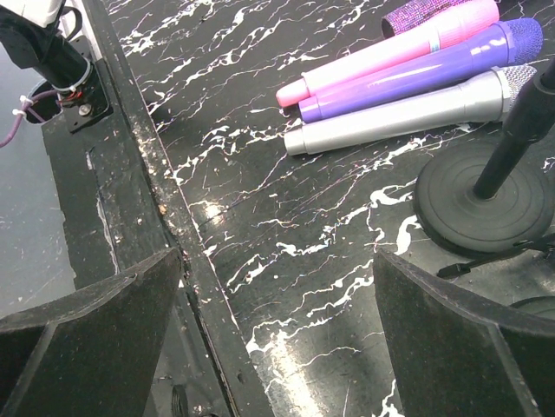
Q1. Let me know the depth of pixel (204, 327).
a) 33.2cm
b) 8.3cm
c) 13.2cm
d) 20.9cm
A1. a)

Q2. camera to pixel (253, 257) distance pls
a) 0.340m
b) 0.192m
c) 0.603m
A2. a)

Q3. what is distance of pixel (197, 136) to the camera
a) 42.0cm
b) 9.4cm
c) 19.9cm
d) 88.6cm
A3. a)

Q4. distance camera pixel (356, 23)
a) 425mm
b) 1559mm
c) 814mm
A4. a)

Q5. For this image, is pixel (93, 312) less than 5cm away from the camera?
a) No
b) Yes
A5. a)

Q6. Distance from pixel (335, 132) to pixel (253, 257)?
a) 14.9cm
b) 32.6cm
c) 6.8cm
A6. a)

